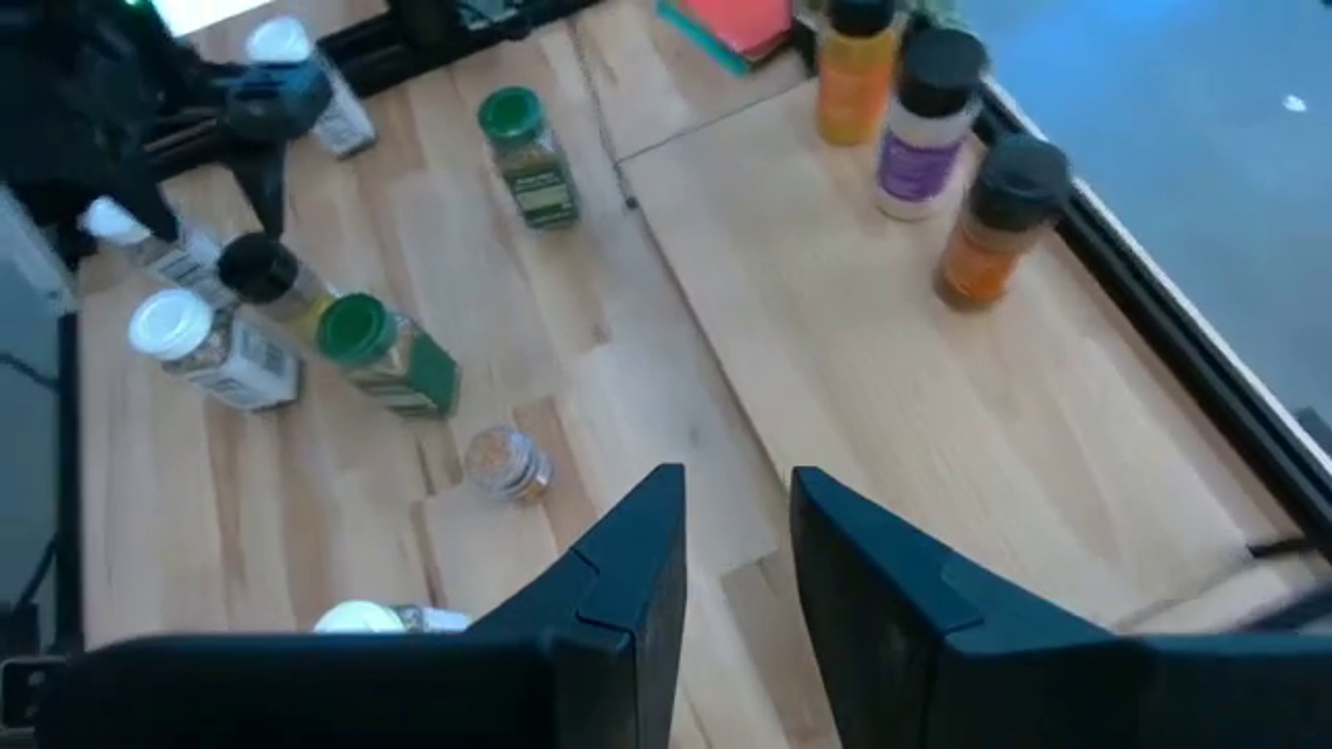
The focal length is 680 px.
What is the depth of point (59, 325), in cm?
56.0
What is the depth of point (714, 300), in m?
0.439
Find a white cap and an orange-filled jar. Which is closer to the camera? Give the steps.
White cap: pixel (173, 319), depth ≈ 41.2 cm
Orange-filled jar: pixel (1020, 190), depth ≈ 32.1 cm
Depths: 32.1 < 41.2
Closer: orange-filled jar
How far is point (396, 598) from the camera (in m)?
0.432
